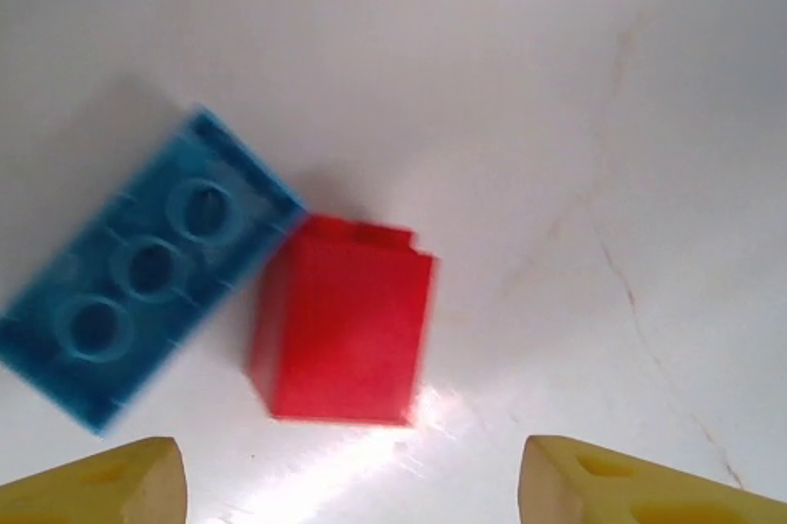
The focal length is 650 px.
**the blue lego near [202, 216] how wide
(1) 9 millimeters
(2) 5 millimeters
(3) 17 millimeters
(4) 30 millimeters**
(4)

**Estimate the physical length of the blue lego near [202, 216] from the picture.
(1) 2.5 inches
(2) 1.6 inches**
(1)

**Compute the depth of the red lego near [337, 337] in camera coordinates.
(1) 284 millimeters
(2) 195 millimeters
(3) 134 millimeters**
(3)

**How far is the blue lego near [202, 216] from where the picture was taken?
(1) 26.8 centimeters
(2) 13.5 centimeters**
(2)

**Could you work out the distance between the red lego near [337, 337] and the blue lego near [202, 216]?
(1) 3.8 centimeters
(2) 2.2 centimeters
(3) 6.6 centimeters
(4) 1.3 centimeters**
(1)

